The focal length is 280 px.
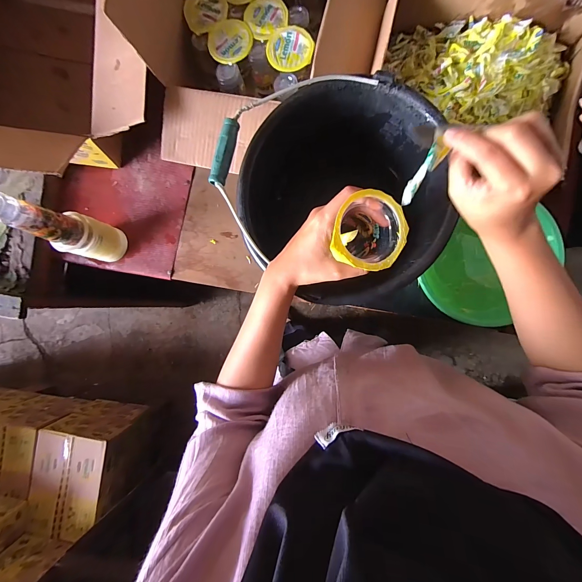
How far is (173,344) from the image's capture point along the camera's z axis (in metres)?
1.269

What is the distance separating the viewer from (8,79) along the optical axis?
0.559 m

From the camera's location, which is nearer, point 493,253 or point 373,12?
point 493,253

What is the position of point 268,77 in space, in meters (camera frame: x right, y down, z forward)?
(-0.040, -0.378, 0.498)

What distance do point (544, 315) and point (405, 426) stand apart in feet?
0.584

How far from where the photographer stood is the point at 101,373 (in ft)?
4.082

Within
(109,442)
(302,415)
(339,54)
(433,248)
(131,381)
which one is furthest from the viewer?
(131,381)

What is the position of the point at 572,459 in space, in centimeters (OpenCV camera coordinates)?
(21.0, 12.6, 21.0)

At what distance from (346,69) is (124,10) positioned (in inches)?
13.30

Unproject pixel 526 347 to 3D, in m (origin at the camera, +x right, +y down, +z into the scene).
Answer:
(0.257, 0.062, 0.308)

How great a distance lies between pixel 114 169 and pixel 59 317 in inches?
40.91

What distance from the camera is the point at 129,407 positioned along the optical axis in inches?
43.63

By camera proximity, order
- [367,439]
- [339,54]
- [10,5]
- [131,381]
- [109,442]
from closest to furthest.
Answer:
1. [367,439]
2. [339,54]
3. [10,5]
4. [109,442]
5. [131,381]

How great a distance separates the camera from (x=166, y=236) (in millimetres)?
591

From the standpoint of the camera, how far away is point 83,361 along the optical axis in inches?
50.69

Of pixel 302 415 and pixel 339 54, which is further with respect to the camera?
pixel 339 54

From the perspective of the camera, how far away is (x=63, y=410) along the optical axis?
106.8 cm

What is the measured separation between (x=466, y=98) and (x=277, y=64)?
32.6 centimetres

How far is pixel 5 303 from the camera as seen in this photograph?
21.12 inches

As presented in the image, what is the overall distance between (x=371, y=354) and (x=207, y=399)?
205 mm

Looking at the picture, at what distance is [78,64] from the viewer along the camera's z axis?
0.627 m

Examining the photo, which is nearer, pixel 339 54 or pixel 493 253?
pixel 493 253

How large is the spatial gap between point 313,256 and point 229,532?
0.239 meters
